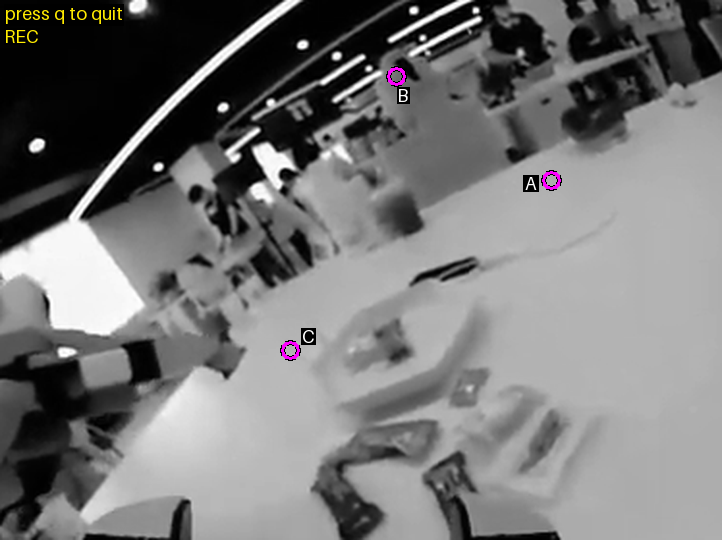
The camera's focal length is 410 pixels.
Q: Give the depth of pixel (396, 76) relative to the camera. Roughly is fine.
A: I'd estimate 2.3 metres.
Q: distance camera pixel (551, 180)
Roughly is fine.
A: Pixel (551, 180) sits about 0.7 metres away.
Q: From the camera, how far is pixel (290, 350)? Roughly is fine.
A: Somewhere near 0.7 metres.
